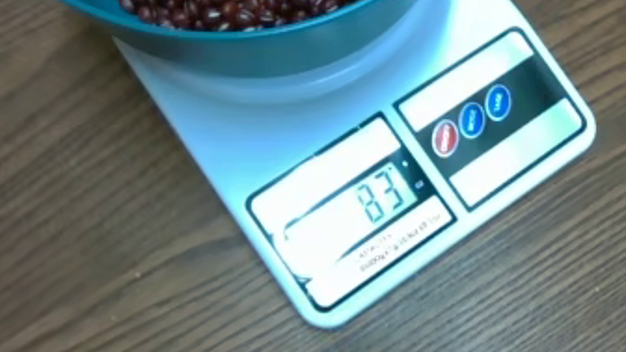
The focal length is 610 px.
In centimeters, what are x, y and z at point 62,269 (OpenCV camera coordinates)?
(-10.2, 3.9, 26.9)

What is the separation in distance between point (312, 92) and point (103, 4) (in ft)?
0.269

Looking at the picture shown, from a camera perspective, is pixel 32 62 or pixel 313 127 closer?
pixel 313 127

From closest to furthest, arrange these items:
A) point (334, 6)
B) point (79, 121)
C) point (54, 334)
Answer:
point (334, 6), point (54, 334), point (79, 121)

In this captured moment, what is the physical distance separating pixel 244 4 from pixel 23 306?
15.2 centimetres

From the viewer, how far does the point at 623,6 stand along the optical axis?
28.2 cm

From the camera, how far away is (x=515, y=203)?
25.8 centimetres

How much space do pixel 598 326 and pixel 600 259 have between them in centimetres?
3.0

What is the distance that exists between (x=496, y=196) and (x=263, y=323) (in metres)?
0.110

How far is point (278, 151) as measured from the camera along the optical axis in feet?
0.833

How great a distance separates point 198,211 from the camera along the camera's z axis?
0.890ft

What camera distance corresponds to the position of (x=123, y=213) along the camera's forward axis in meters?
0.274

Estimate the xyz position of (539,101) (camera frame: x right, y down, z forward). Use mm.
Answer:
(98, -33, 253)

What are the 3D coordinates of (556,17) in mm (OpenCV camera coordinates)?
(118, -77, 284)

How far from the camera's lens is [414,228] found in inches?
9.61

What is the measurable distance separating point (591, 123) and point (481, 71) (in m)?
0.054

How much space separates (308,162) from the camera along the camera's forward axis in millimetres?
252

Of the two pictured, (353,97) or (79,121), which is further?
(79,121)

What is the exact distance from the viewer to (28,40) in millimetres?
303

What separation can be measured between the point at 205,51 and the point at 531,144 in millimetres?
139

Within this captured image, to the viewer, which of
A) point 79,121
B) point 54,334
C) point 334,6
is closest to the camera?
point 334,6

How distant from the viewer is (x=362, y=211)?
0.247m
